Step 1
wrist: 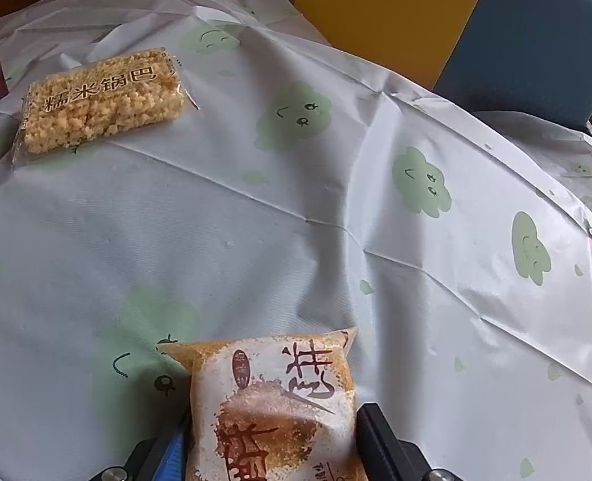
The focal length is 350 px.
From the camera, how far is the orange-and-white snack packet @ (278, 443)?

89mm

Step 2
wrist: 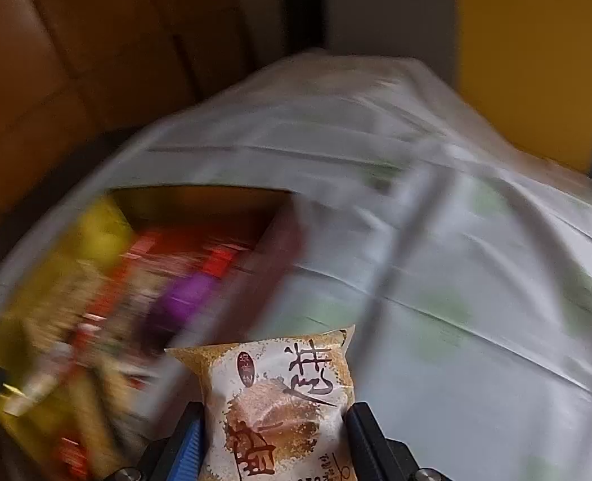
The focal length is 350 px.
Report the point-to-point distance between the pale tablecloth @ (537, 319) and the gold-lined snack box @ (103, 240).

460mm

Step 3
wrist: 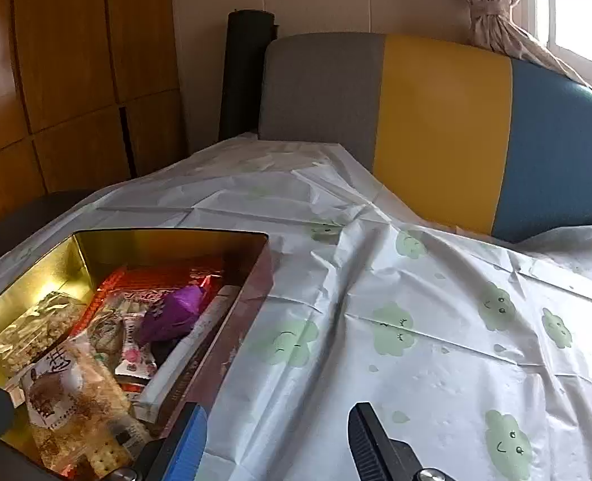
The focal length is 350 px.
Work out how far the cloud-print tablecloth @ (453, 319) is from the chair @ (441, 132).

729mm

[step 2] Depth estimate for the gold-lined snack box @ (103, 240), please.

388mm

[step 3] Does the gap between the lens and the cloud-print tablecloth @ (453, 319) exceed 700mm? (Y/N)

N

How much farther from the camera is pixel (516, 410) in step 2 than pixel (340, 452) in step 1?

73mm

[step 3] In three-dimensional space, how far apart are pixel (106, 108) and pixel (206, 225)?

884mm

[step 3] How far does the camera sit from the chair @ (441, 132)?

873mm

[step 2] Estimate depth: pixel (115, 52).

836mm

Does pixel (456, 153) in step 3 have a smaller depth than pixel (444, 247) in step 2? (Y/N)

N

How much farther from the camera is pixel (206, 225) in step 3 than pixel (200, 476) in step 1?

385mm

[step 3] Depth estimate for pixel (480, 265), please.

381mm

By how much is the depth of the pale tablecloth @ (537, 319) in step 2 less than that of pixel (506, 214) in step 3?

646mm

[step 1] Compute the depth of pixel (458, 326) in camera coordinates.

157mm

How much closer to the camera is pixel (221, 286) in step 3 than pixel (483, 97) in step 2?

385mm

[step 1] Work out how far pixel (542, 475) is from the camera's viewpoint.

118mm

